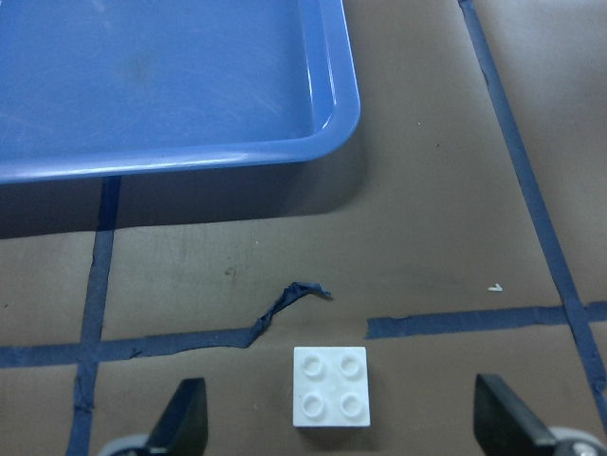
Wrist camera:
Question: I want the one farther from the camera, the surface at (x=496, y=97) or the surface at (x=246, y=329).
Answer: surface at (x=496, y=97)

Question: I want the one farther from the camera, the surface at (x=437, y=43) or the surface at (x=568, y=150).
Answer: surface at (x=437, y=43)

Question: I want the one farther from the camera, the surface at (x=477, y=250) or the surface at (x=285, y=99).
Answer: surface at (x=285, y=99)

Question: What's the range from the camera to the surface at (x=176, y=370) in cm? Just the number.
Answer: 20.6

Question: Not the pixel distance, the real one: how far is the surface at (x=496, y=97) from the surface at (x=285, y=99) in cm? Just the number.
Answer: 13.4

